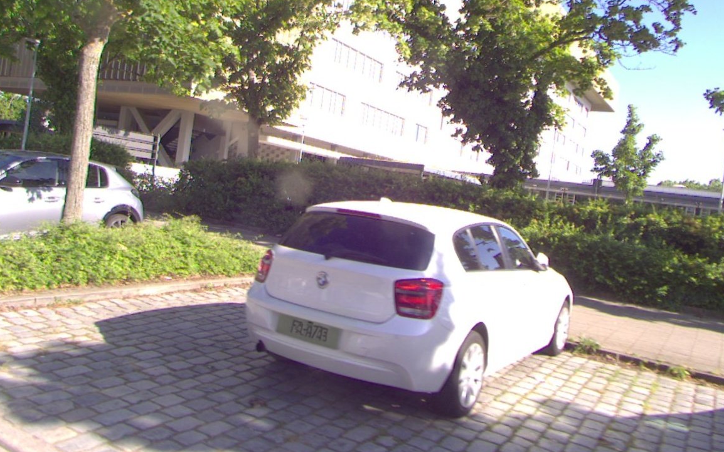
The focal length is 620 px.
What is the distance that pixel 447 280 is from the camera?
4259mm

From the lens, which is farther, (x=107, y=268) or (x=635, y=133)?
(x=635, y=133)

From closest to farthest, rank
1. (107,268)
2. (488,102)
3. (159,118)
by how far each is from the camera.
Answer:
(107,268), (488,102), (159,118)

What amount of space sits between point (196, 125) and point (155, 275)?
33137 mm

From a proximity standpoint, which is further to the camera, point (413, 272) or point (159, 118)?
point (159, 118)

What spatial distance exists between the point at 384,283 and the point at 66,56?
1954cm

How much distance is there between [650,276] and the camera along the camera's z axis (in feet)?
34.1

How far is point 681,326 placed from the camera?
894 cm

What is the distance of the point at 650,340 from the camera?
7767 mm

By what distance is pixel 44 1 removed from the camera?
7134 millimetres

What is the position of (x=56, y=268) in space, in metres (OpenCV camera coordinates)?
(-3.25, 0.43, 6.66)

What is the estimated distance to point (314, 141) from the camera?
46.6 metres

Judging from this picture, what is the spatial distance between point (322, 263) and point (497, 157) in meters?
10.4

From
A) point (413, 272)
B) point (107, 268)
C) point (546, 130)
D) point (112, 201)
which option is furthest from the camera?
point (546, 130)

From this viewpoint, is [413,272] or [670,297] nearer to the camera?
[413,272]

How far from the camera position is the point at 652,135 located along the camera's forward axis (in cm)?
2819

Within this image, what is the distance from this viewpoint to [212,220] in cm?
1572

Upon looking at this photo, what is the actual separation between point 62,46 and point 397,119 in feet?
125

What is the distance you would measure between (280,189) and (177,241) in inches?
254

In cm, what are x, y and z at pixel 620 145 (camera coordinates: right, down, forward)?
(1162, -350, 2758)

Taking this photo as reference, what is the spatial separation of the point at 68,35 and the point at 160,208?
6692 millimetres

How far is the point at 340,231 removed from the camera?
4.94 metres

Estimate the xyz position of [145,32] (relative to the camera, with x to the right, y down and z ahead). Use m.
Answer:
(-2.68, -2.31, 7.58)
